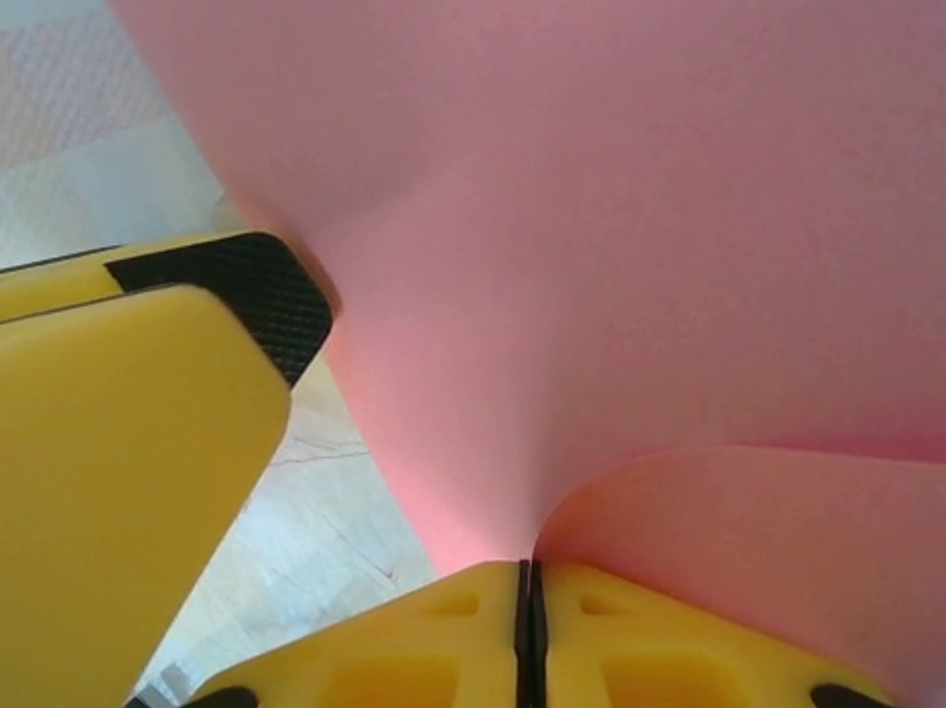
Tell me whether the sheet seen at (x=689, y=116) sits left of the fingers. Return JSON. Answer: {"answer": false}
